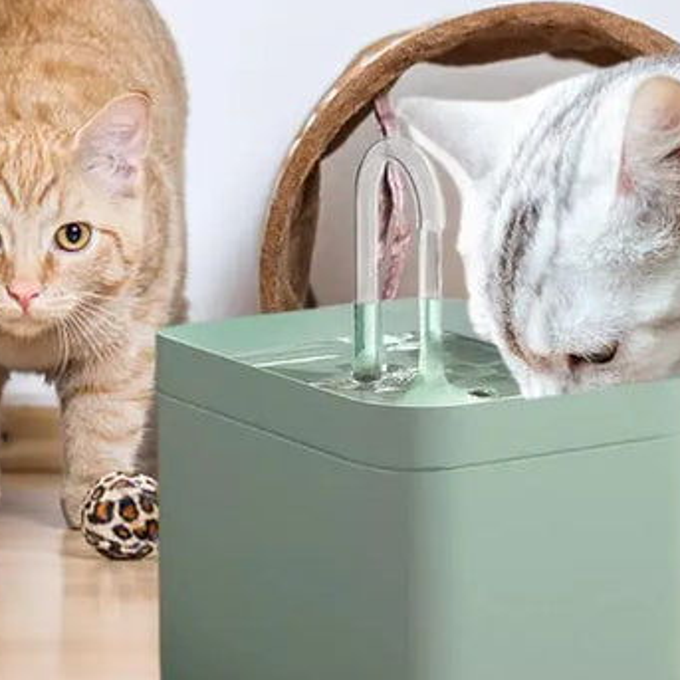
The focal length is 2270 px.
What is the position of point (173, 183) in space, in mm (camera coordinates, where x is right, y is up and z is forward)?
(-180, 169, 2447)

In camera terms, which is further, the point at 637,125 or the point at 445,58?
the point at 445,58

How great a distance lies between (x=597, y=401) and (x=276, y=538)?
25cm

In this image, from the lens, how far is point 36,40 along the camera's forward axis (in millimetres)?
2391

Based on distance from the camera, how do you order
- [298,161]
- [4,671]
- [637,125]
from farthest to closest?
1. [298,161]
2. [4,671]
3. [637,125]

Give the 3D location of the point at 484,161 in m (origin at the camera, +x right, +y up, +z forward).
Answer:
(0.11, 0.14, 1.76)

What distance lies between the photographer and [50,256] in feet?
7.33

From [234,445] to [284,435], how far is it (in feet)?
0.22

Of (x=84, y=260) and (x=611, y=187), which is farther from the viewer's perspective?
(x=84, y=260)

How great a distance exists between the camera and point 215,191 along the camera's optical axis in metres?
2.75

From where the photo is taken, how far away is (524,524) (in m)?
1.52

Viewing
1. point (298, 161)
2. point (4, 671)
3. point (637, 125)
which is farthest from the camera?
point (298, 161)

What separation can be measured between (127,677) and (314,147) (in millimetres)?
662

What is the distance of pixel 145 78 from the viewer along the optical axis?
2.44 m

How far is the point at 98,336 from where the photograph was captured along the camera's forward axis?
7.60 ft

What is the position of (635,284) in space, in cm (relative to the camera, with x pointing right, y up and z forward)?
(21, 4, 159)

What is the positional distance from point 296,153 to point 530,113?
604 millimetres

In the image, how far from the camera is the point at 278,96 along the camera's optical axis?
2.74m

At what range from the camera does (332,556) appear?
154 cm

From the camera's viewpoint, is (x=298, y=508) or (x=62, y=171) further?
(x=62, y=171)

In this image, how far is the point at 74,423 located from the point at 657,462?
0.93 m

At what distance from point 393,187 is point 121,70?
0.62 m

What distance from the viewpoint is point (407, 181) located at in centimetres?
187
